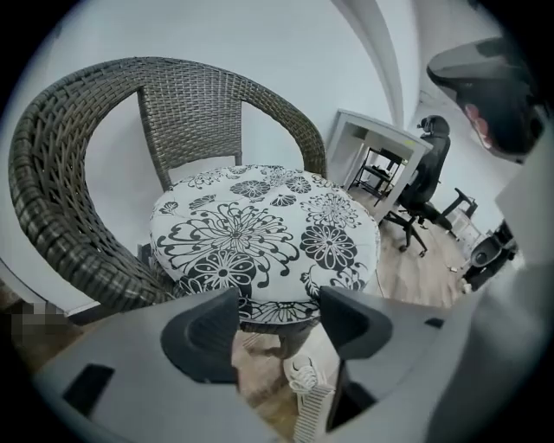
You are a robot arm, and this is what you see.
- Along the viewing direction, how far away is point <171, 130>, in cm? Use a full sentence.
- The distance between the lens and point <171, 130> is 18.9 cm.
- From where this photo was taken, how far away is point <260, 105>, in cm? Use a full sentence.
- The camera sees point <260, 105> at a depth of 31.8 cm.
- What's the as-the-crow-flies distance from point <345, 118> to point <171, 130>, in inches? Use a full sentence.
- The distance from point <345, 118> to point <171, 130> is 37.2 in.
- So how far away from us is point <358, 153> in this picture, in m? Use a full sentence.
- The distance between the lens and point <358, 153> is 1.249 m.
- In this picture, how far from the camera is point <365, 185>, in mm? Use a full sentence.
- The depth of point <365, 185> is 1956 mm.
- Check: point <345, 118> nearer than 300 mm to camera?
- No.
